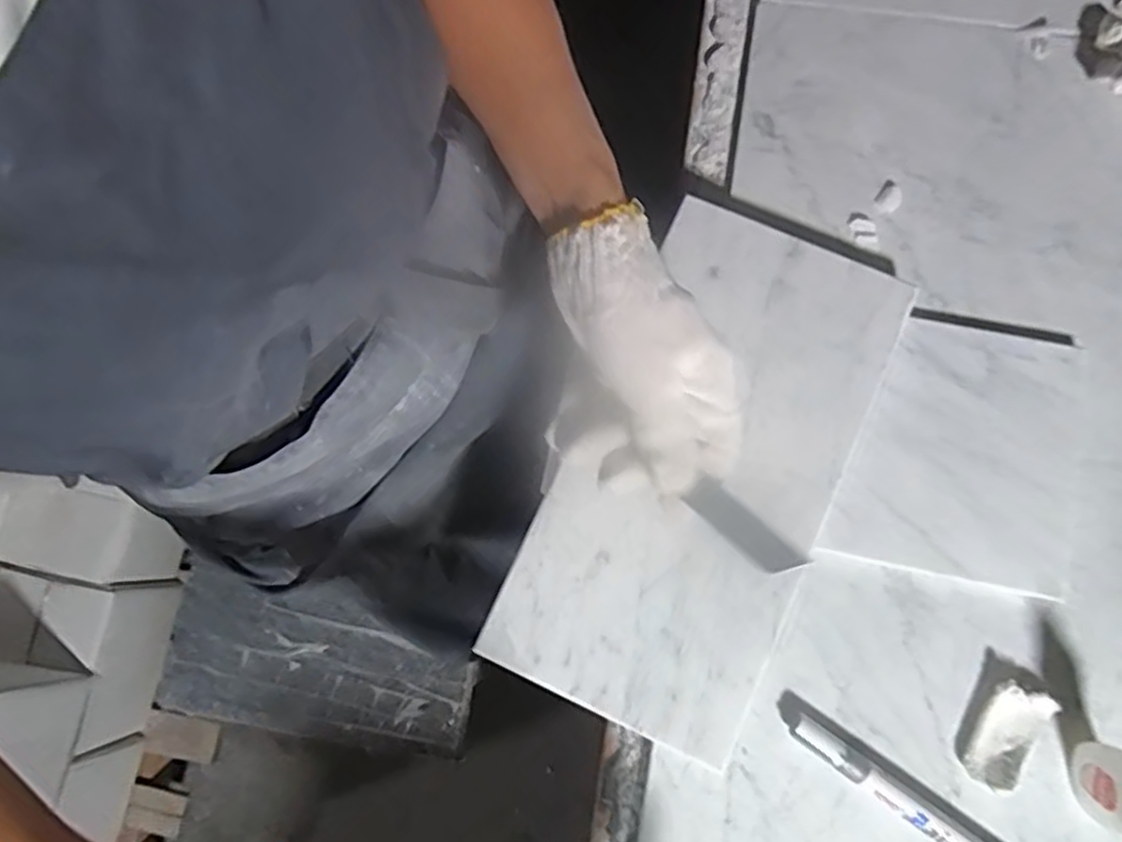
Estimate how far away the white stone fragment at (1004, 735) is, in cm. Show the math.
Edges: (1045, 692), (989, 787)
Physical span ≈ 6.1 cm
Span in the image = √((1045 − 989)² + (787 − 692)²) = 110 px
Focal length ≈ 720 px
Distance from the camera = focal length × physical span / span in the image = 720 × 6.1 / 110 = 39.9 cm
